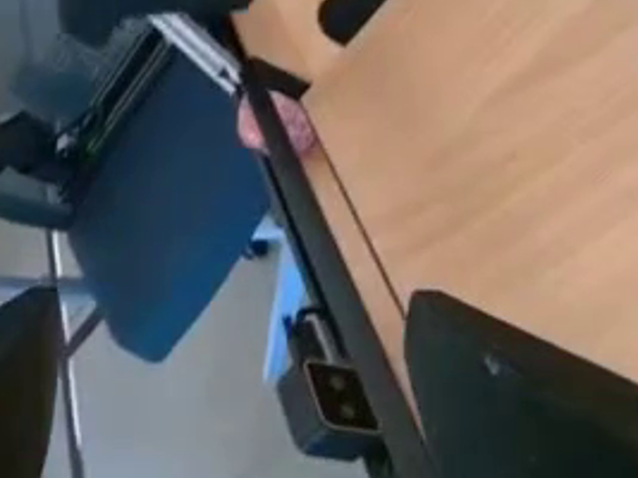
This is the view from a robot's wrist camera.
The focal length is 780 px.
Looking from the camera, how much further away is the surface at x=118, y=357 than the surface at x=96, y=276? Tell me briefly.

Looks like 0.93m.

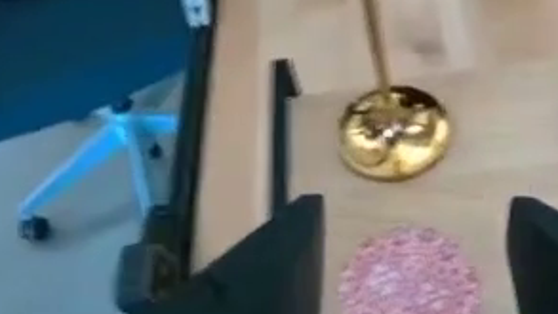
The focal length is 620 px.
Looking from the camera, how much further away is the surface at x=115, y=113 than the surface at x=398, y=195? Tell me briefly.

Looks like 1.19m.

